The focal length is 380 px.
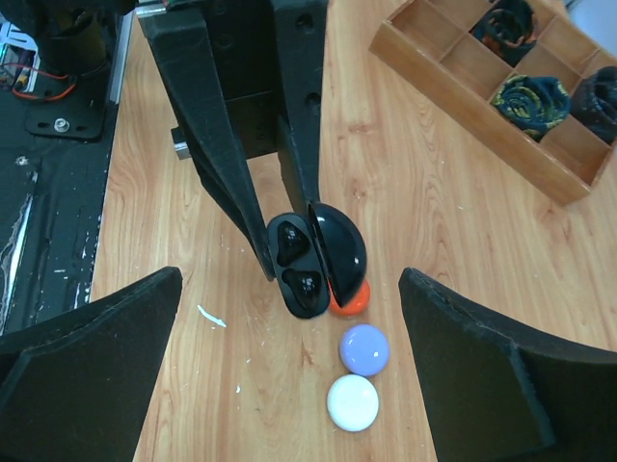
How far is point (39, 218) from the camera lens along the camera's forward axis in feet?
1.157

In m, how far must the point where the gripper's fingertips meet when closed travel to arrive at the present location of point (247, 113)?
0.092

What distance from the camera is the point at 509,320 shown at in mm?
94

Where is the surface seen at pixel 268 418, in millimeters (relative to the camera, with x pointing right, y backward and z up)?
(-34, -342, -174)

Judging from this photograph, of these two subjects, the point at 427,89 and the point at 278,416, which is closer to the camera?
the point at 278,416

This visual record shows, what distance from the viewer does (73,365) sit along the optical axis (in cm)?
8.2

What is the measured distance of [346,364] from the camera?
360 mm

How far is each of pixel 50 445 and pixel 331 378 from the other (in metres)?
0.318

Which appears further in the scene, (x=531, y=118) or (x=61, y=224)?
(x=531, y=118)

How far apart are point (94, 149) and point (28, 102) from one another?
3.24 inches

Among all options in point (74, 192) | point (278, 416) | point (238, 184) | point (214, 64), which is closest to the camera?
point (214, 64)

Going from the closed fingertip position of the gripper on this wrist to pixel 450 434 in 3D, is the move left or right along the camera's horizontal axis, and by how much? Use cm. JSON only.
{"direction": "right", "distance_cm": 4.6}

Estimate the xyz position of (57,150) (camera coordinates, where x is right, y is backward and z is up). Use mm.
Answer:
(-252, -377, 79)

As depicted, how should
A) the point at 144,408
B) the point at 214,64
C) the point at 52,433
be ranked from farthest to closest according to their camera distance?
the point at 214,64 → the point at 144,408 → the point at 52,433

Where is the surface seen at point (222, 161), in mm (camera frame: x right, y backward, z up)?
(-37, -166, 30)

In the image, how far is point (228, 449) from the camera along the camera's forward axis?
1.073 feet

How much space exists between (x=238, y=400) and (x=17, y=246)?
247 mm

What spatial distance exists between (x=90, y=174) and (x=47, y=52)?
124 mm

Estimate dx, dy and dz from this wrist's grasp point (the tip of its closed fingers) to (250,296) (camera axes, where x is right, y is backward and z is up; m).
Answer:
(-0.049, -0.226, -0.049)

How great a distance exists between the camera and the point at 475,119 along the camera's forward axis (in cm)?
49.7

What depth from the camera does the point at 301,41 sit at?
15.1cm

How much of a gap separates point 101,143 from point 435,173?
391mm

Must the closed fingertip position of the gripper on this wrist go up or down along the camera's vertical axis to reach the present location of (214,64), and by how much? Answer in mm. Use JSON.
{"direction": "up", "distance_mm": 84}

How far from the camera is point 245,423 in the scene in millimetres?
336

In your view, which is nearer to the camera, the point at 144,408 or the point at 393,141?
the point at 144,408

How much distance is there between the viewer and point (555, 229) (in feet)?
1.625

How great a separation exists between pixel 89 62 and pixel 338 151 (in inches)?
11.26
